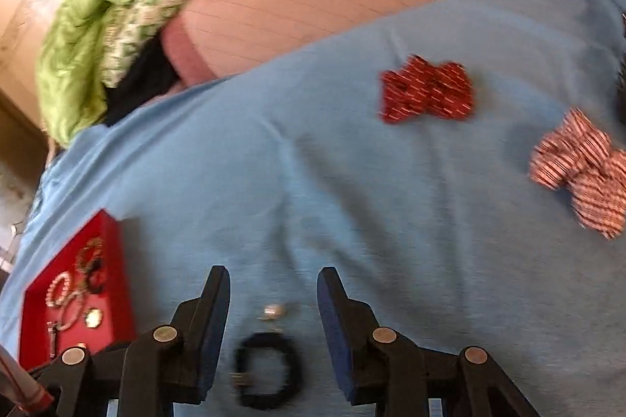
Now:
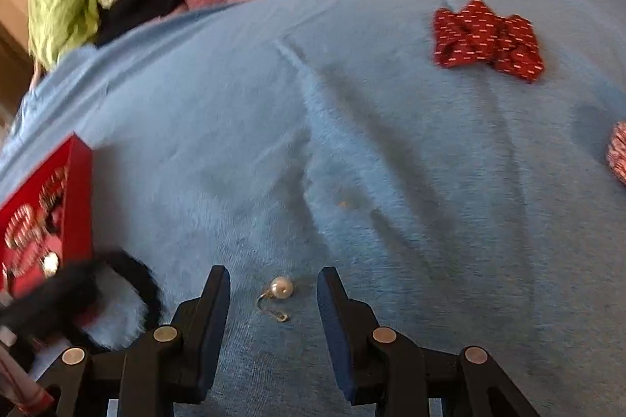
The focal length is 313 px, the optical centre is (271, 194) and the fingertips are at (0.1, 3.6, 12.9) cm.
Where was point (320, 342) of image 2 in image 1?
[315, 351]
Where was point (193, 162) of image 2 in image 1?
[204, 228]
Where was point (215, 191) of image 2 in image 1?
[224, 249]
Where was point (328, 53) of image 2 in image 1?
[301, 124]
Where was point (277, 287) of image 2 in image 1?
[272, 311]
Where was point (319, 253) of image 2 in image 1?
[302, 284]
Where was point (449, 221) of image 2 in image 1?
[394, 248]
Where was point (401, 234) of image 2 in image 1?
[358, 263]
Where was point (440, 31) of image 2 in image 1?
[385, 91]
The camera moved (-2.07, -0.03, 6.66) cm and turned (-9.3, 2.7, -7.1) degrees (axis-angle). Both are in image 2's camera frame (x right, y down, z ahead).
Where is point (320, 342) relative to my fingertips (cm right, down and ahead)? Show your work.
In image 1: (315, 351)
Lens distortion: too large to triangulate
Depth by eye ~ 13.6 cm
Right of the camera ~ 2.3 cm
Down from the camera ~ 7.1 cm
Offset = (right, down, depth) - fingertips = (2.3, 7.1, 13.6) - (0.1, 3.6, 12.9) = (2.2, 3.5, 0.7) cm
Between the fingers? no
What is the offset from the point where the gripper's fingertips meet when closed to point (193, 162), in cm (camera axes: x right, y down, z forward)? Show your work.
In image 1: (204, 228)
Lens distortion: small
Corrected for the turn = (204, 228) rotated by (9.3, -2.7, 7.1) degrees = (188, 168)
Parallax in y = 168 - 162 = 6 px, too small to triangulate
Depth by eye ~ 24.7 cm
Right of the camera = (x - centre x) * depth / focal length = (193 - 271) * 24.7 / 313 = -6.2 cm
Down from the camera = (y - centre y) * depth / focal length = (162 - 194) * 24.7 / 313 = -2.5 cm
Offset = (right, down, depth) - fingertips = (-6.2, -2.5, 24.7) - (0.1, 3.6, 12.9) = (-6.3, -6.1, 11.8) cm
Between the fingers? no
